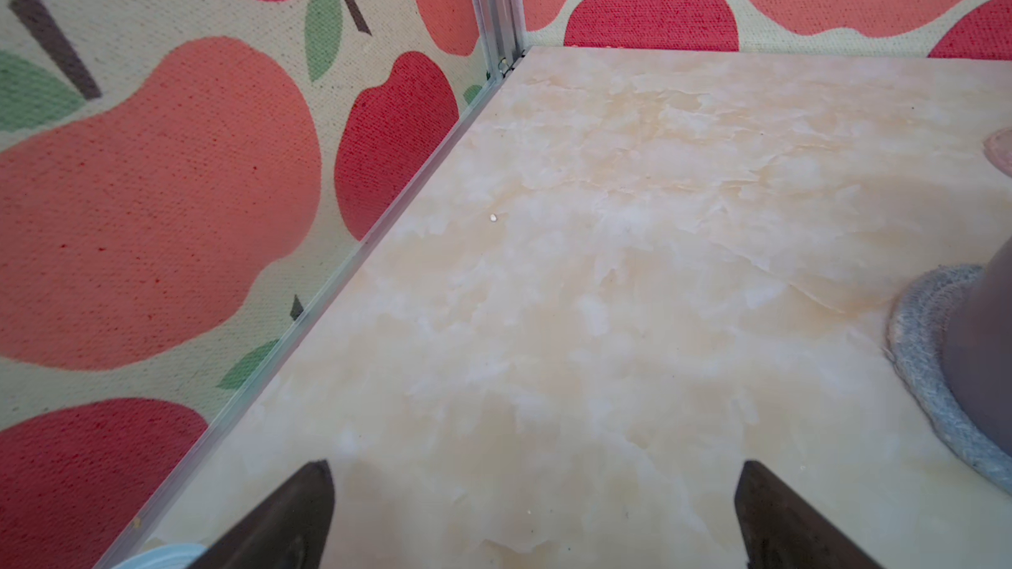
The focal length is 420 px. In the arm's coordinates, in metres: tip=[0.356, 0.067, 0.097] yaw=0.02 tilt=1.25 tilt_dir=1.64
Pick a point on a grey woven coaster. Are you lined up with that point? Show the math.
Grey woven coaster: at (921, 313)
Spot straight below the gripper: (568, 564)
Offset right in the picture ≈ 0.171 m
Offset up in the picture ≈ 0.083 m
Picture right, in the arm's axes = (cos(yaw), sin(yaw)) = (cos(0.02), sin(0.02)) = (1.000, 0.020)
Picture up, in the arm's axes = (-sin(yaw), cos(yaw)) = (-0.020, 1.000)
Move = offset right × picture right + offset up × picture up = 0.171 × (1.000, 0.020) + 0.083 × (-0.020, 1.000) = (0.169, 0.086) m
Goal = tip + move = (0.356, 0.067) + (0.169, 0.086) = (0.525, 0.153) m
Length of the move = √(0.169² + 0.086²) = 0.190 m
Lined up (within 0.02 m)? 0.190 ≥ 0.02, so no
